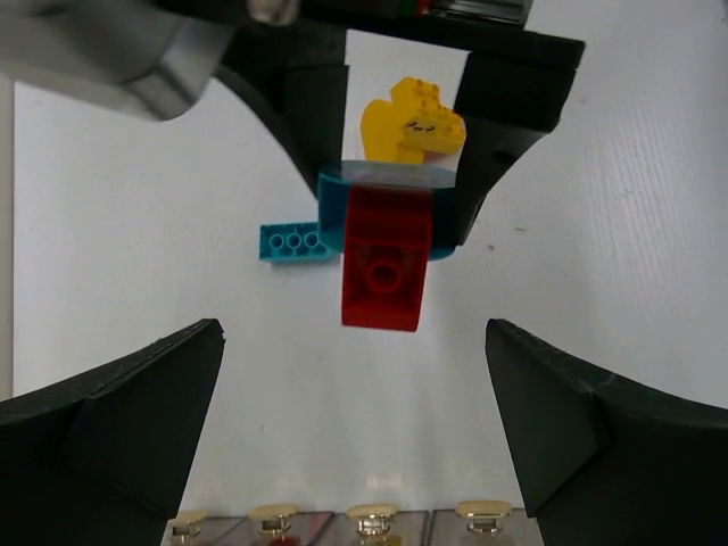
Input: Judging by depth only, is the spot at pixel (x=559, y=130) nearer to the viewer than the spot at pixel (x=40, y=429)? Answer yes or no.
Output: no
Input: From where this photo was taken, how far away is the spot at pixel (x=331, y=214)?
Output: about 19.1 cm
Input: What's the z-distance of the spot at pixel (x=696, y=34) from the camera?
Output: about 35.4 cm
Input: What's the front-to-back distance from the spot at pixel (x=567, y=404) to the spot at pixel (x=71, y=123), relative to the camera?
Output: about 38.6 cm
Input: Is the gap between the camera and the spot at pixel (x=708, y=303) smaller than 20 cm? Answer yes or no.
Output: no
